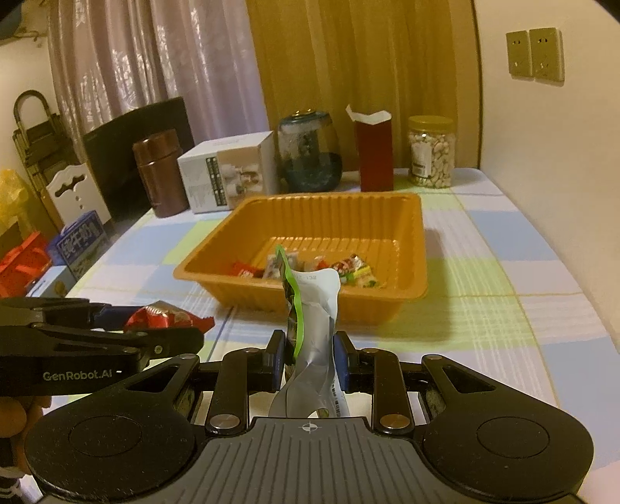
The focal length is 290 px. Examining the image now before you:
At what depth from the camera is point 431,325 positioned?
275 mm

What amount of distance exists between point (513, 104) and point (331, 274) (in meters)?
0.525

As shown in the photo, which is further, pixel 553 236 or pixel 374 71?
pixel 374 71

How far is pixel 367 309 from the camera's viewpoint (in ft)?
0.873

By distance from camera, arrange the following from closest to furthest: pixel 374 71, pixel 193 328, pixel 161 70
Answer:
1. pixel 193 328
2. pixel 374 71
3. pixel 161 70

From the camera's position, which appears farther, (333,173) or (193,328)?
(333,173)

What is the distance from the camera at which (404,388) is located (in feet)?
0.230

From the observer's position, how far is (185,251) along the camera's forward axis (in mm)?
474

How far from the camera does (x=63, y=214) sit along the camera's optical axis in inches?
40.19

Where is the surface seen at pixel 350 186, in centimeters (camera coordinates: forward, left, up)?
(58.2, -8.6, 16.8)

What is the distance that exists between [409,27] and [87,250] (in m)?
1.131

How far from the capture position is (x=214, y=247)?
36.6cm

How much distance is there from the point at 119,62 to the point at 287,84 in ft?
4.922

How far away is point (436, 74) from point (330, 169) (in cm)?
33.2

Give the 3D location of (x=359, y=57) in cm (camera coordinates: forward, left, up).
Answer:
(49.1, -10.7, 44.5)

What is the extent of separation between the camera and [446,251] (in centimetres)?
36.7

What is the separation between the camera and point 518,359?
215 mm

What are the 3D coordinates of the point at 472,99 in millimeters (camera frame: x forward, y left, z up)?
(499, -368, 381)

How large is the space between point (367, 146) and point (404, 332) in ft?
1.173

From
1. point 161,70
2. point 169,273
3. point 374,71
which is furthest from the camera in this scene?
point 161,70

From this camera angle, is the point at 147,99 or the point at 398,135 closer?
the point at 398,135

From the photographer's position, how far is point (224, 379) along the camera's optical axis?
0.074m

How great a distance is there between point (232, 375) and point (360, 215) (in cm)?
35.8
